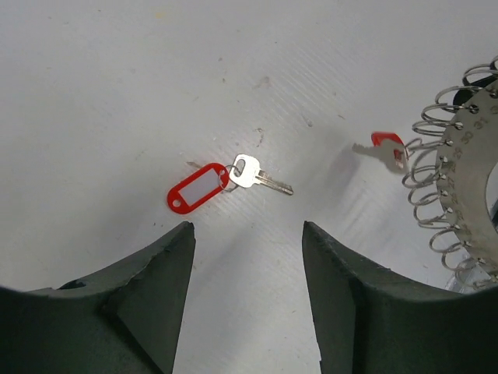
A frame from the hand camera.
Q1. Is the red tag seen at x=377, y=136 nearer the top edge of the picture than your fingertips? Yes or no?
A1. yes

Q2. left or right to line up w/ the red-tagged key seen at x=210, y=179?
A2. left

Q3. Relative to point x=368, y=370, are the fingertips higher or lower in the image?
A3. higher

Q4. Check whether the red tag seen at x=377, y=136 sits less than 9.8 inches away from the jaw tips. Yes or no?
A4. yes

